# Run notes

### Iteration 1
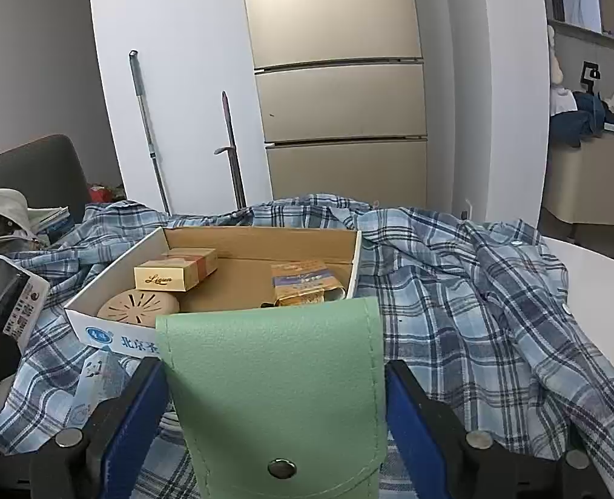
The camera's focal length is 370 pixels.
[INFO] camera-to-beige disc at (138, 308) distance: 32 cm.
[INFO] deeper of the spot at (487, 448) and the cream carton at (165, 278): The cream carton at (165, 278).

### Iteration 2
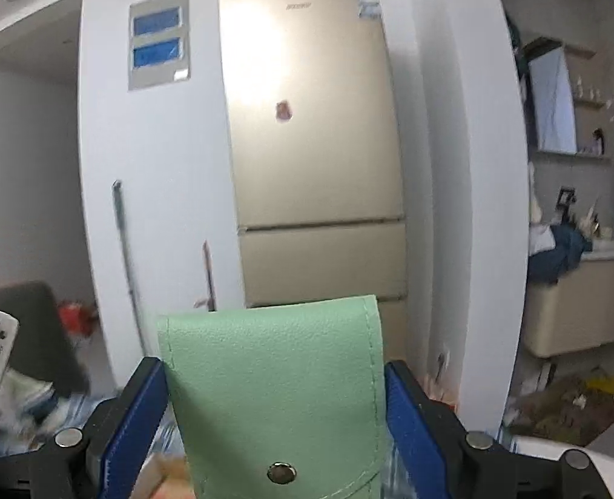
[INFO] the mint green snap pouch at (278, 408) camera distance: 11 cm.
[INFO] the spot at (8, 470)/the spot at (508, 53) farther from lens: The spot at (508, 53).
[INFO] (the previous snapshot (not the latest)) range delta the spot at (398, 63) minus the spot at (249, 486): 91 cm.
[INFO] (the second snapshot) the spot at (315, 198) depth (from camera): 113 cm.
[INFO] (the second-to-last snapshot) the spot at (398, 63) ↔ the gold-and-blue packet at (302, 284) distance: 97 cm.
